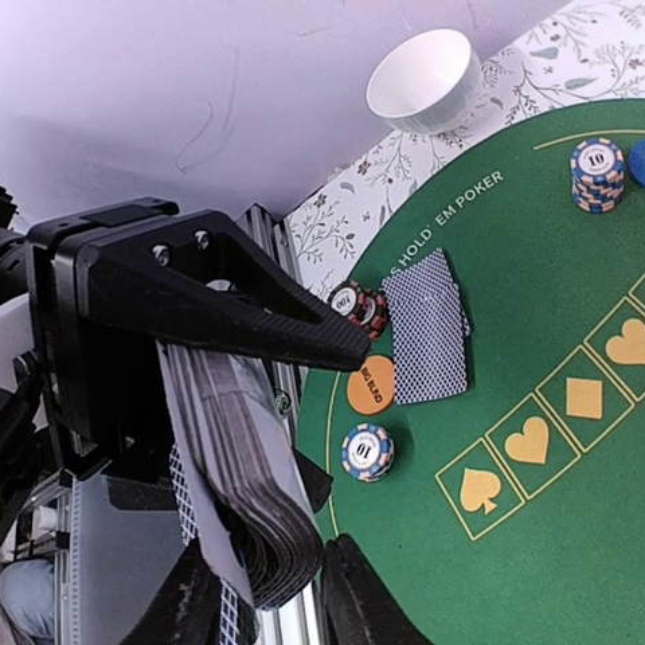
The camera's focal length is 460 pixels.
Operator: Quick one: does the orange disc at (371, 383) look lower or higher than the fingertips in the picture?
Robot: higher
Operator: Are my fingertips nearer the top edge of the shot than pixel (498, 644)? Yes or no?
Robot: yes
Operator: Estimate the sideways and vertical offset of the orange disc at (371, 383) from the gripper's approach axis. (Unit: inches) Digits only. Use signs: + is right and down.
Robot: (+3.4, +4.4)
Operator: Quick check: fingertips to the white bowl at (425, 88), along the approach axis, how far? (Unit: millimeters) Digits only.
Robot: 398
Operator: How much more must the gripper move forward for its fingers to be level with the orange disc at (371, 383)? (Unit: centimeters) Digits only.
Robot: 23.9
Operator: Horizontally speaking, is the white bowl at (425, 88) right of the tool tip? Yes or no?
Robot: yes
